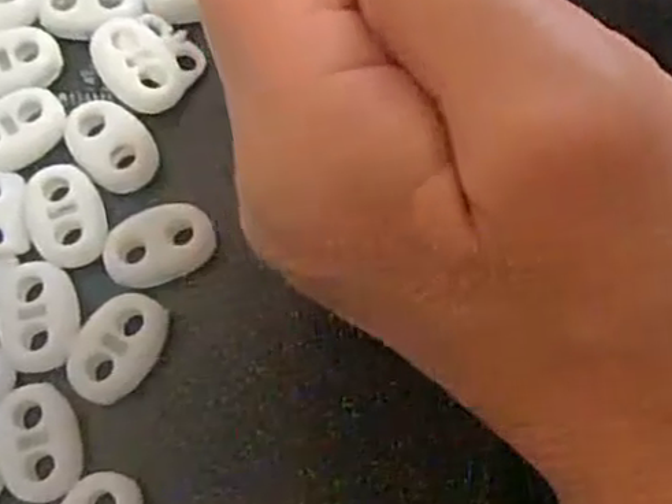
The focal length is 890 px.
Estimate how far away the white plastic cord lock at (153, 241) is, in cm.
18.1
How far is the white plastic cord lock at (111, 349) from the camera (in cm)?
17.3
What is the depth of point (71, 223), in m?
0.180
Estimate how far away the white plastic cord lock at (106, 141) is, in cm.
19.0
